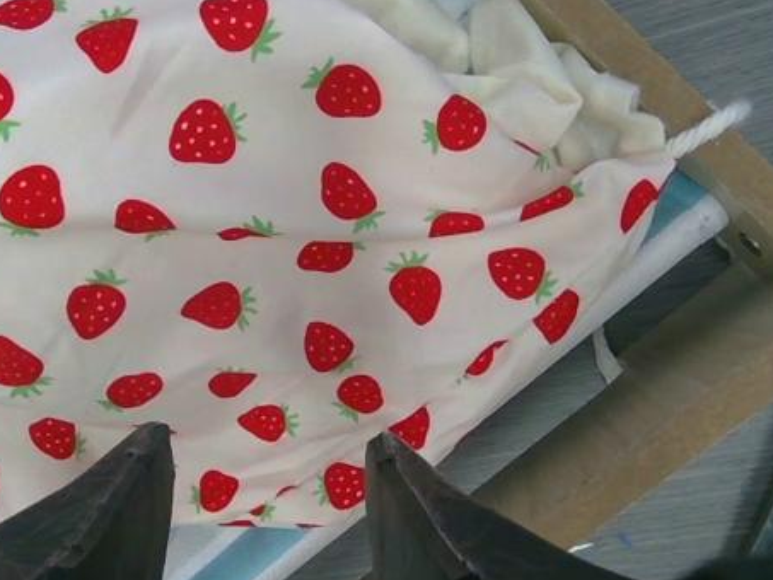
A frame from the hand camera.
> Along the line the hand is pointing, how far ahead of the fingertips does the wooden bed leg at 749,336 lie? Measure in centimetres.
5.2
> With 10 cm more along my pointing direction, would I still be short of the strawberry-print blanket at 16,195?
No.
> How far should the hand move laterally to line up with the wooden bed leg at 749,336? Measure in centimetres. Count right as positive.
13.3
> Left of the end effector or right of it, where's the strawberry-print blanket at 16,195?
left
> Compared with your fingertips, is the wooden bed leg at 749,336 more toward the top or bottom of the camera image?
Top.
